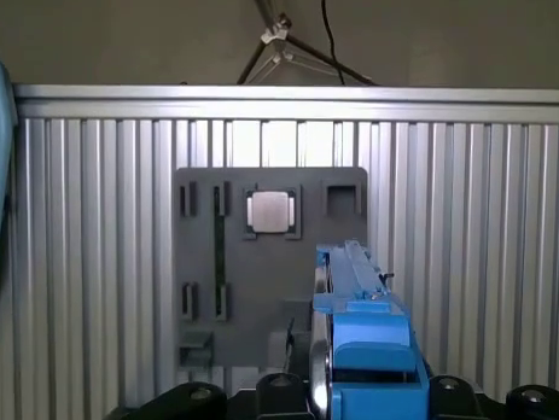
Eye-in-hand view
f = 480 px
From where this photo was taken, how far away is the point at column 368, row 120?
50.2 centimeters

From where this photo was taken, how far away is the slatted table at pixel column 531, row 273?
49.2 centimeters

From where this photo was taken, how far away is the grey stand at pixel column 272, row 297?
51.4 centimeters

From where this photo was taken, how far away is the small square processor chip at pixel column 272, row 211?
49.5 centimeters

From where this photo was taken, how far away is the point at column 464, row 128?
49.5 centimeters

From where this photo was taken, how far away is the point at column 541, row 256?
49.1 centimeters

